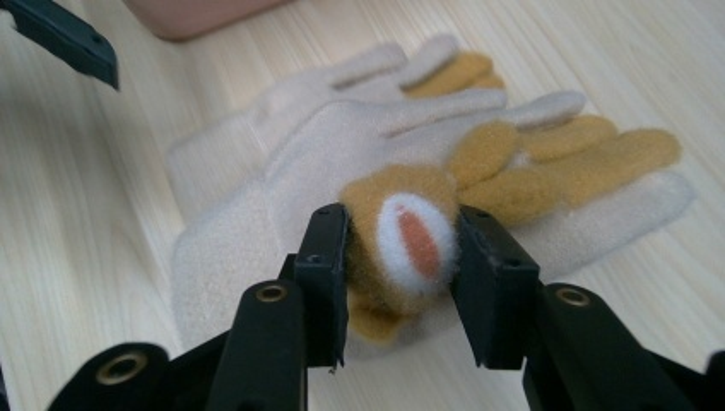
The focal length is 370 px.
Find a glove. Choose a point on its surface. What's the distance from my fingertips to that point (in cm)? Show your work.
Where the fingertips would meet: at (391, 227), depth ≈ 11.2 cm
Glove: at (371, 77), depth ≈ 23.6 cm
Forward = object depth - fingertip depth = 23.6 - 11.2 = 12.4 cm
Right of the fingertips ≈ -0.3 cm
Down from the fingertips ≈ -8.7 cm
Total distance = √(forward² + right² + down²) = √(12.4² + (-0.3)² + (-8.7)²) = 15.2 cm
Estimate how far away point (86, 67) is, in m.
0.162
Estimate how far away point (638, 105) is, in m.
0.243
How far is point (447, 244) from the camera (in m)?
0.082
